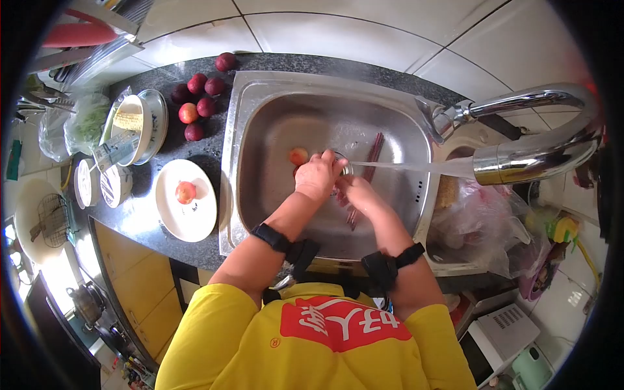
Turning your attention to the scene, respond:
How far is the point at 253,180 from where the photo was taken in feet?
1.479

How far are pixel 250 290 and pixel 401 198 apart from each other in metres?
0.401

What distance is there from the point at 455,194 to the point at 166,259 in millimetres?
1604

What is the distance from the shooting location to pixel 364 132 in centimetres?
48.7

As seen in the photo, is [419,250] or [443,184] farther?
[443,184]

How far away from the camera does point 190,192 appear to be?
0.347 metres

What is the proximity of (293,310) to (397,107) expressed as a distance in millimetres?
384

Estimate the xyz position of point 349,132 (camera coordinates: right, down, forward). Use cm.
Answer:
(10.5, -15.8, 49.5)

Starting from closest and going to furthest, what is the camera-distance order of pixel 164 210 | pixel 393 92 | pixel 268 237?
pixel 268 237 < pixel 393 92 < pixel 164 210

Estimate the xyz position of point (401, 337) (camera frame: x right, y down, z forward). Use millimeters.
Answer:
(115, 179, 181)

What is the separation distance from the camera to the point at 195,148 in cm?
36.9

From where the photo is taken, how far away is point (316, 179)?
14.22 inches

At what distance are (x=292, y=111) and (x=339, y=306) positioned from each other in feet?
1.416

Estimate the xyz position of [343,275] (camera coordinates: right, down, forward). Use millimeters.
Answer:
(79, 185, 421)

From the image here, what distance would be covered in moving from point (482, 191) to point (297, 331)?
504 mm

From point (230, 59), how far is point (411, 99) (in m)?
0.370

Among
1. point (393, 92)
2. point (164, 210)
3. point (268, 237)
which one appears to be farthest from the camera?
point (164, 210)

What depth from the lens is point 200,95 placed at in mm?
329

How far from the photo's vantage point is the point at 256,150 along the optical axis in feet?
1.449

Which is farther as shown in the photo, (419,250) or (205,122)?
(205,122)

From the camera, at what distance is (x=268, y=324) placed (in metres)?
0.190

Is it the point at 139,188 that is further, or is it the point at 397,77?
the point at 139,188

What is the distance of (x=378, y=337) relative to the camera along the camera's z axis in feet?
0.623
